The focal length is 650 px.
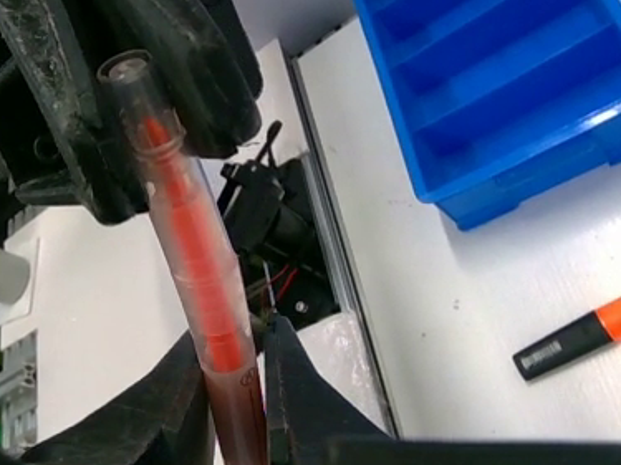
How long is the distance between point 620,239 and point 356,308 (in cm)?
24.0

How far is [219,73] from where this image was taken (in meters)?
0.10

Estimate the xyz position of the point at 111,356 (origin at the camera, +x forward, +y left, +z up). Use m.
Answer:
(0.831, 0.260, -0.162)

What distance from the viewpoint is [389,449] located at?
3.4 cm

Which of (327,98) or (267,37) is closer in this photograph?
(327,98)

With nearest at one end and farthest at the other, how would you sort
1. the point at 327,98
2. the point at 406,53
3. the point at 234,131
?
the point at 234,131 < the point at 406,53 < the point at 327,98

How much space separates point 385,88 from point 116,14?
1.719 feet

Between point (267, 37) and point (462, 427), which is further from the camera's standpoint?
point (267, 37)

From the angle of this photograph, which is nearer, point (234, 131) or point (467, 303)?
point (234, 131)

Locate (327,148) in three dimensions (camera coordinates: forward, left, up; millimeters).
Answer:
(749, -18, 96)

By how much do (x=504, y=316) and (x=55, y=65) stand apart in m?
0.51

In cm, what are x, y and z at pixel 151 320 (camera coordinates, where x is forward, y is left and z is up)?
(81.1, 20.2, -11.1)

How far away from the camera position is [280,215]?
64.9cm

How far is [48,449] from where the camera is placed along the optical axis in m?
0.07

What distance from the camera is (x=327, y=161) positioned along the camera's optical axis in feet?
2.43

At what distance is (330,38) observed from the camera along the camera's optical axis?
0.82m

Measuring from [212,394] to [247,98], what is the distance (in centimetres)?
5.2

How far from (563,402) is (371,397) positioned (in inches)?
6.47

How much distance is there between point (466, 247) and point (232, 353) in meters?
0.52

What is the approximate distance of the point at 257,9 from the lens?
32.02 inches

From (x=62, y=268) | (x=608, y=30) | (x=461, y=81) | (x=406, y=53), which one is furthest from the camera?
(x=62, y=268)

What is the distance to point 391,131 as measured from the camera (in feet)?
2.31

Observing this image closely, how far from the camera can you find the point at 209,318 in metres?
0.11
